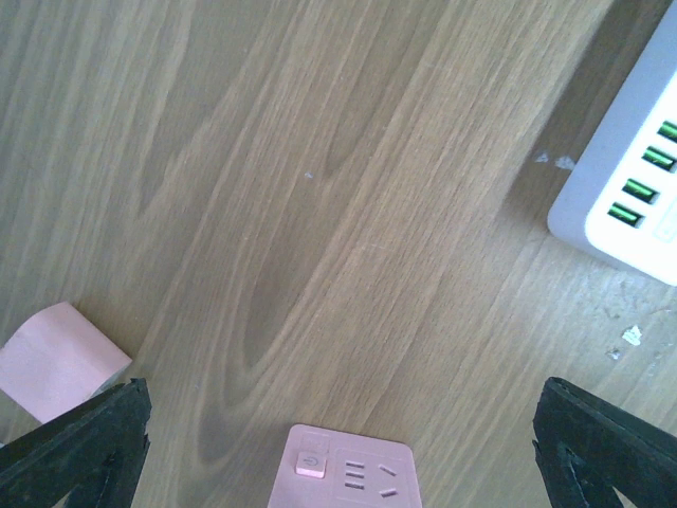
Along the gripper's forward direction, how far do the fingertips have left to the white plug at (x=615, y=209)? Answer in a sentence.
The forward offset of the white plug at (x=615, y=209) from the gripper's fingertips along the gripper's pointing direction is 2.8 in.
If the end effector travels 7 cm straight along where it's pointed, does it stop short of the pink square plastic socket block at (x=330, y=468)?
No.
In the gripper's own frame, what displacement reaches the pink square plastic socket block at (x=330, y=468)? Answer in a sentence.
Measured from the fingertips in the end effector's frame, the pink square plastic socket block at (x=330, y=468) lies 0.1 in to the left, 3.3 in down and 1.9 in forward.
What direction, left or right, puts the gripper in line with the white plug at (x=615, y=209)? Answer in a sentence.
Measured against the claw, the white plug at (x=615, y=209) lies right.
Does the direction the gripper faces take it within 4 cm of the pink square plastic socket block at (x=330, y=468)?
No.
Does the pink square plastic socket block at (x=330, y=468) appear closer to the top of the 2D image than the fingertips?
No.
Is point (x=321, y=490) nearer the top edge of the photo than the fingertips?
No.
